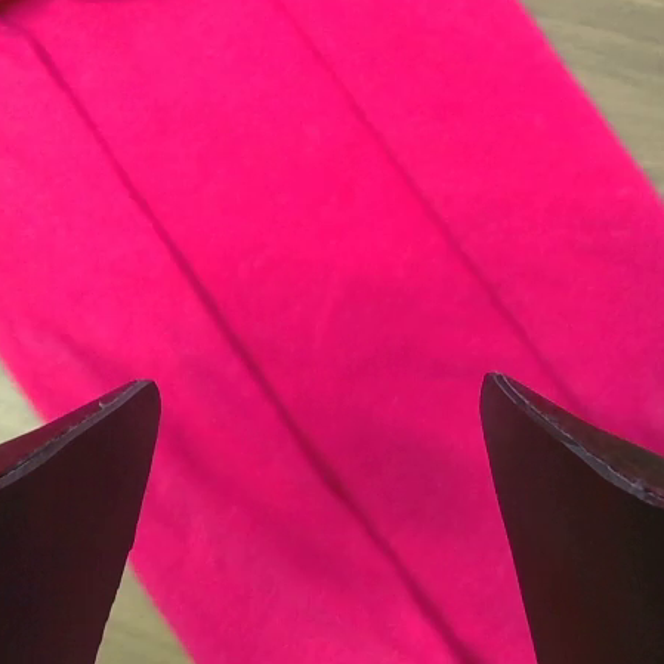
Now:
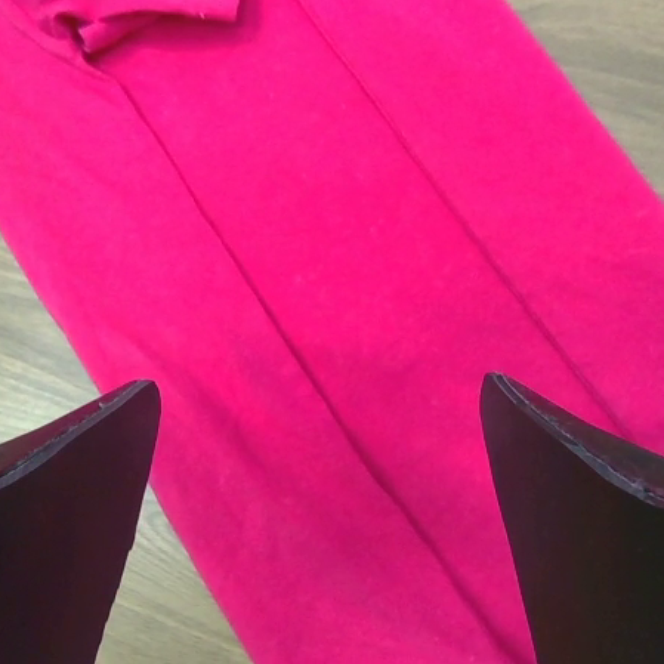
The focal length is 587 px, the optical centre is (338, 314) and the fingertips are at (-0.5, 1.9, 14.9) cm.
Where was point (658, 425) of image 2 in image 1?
[637, 424]
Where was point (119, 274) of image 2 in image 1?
[39, 263]
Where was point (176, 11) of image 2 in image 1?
out of view
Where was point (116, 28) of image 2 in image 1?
out of view
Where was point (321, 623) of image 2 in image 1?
[274, 637]
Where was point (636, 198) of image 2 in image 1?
[618, 175]
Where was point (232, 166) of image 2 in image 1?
[165, 137]
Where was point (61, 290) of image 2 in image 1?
out of view
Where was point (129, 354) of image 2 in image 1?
[55, 352]
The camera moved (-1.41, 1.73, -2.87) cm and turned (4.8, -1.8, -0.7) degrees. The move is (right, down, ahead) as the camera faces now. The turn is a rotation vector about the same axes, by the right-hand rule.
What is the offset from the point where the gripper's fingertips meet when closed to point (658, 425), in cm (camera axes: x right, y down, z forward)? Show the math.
Same point in image 1: (637, 424)
Lens distortion: small
Corrected for the turn = (637, 424) rotated by (-4.8, 1.8, 0.7) degrees = (665, 482)
Parallax in y = 482 - 425 = 57 px
Pixels from centre = 482 - 314 = 168 px
Depth = (focal length * move down - pixels from centre * move ahead) / parallax = (587 * 1.73 - 168 * (-2.87)) / 57 = (1015.51 - (-482.16)) / 57 = 1497.67 / 57 = 26.3 cm
Right of the camera: about 14.5 cm
Down from the camera: about 5.0 cm
Offset = (right, down, depth) - fingertips = (14.5, 5.0, 26.3) - (-0.5, 1.9, 14.9) = (15.0, 3.1, 11.4) cm
If I closed now, would that point be between the fingertips? no
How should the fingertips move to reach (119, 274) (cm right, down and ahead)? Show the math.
Same point in image 1: (39, 263)
Lens distortion: small
Corrected for the turn = (39, 263) rotated by (-4.8, 1.8, 0.7) degrees = (63, 309)
Parallax in x = 63 - 119 = -56 px
Pixels from centre = 63 - 338 = -275 px
Depth = (focal length * move right - pixels from centre * move ahead) / parallax = (587 * (-1.41) - (-275) * (-2.87)) / (-56) = (-827.67 - 789.25) / (-56) = -1616.92 / (-56) = 28.9 cm
Right of the camera = (x - centre x) * depth / focal length = (119 - 338) * 28.9 / 587 = -10.8 cm
Down from the camera = (y - centre y) * depth / focal length = (274 - 314) * 28.9 / 587 = -2.0 cm
Offset = (right, down, depth) - fingertips = (-10.8, -2.0, 28.9) - (-0.5, 1.9, 14.9) = (-10.3, -3.9, 14.0) cm
If I closed now, would that point be between the fingertips? no
